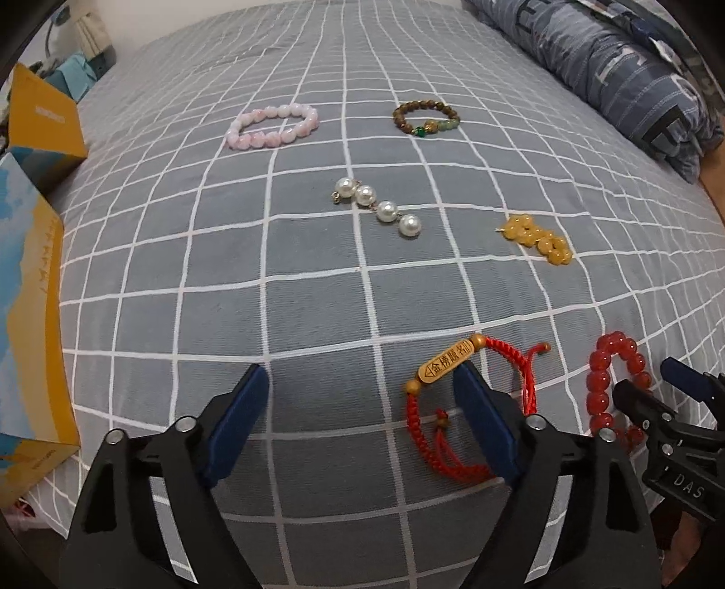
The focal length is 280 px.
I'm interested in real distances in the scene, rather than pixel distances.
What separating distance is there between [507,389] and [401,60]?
0.449 m

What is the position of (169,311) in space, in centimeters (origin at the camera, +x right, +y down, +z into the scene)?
(-10.1, 0.7, 12.2)

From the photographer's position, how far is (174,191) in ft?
0.515

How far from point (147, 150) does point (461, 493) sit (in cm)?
36.0

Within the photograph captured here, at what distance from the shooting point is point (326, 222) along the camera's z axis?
0.145 meters

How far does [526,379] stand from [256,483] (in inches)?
4.95

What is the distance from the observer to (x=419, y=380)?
108 millimetres

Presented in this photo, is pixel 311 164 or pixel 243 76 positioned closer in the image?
pixel 311 164

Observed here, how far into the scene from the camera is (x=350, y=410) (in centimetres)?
10.5

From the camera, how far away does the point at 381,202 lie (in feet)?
0.475

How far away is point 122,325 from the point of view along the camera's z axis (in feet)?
0.383

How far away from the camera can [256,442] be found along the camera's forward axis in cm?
9.7

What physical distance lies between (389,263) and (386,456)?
8.8cm

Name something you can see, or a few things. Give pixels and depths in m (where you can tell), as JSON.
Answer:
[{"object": "brown bead bracelet", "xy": [426, 118]}, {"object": "folded quilt", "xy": [611, 68]}, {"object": "pink bead bracelet", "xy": [273, 126]}, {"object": "bed", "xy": [317, 294], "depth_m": 0.127}, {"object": "red cord bracelet", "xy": [434, 407]}]

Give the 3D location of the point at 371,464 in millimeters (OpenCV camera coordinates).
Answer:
(4, 65, 95)

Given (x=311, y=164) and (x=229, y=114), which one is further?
(x=229, y=114)

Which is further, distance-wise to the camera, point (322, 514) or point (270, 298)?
point (270, 298)

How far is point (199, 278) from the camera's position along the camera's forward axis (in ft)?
0.427
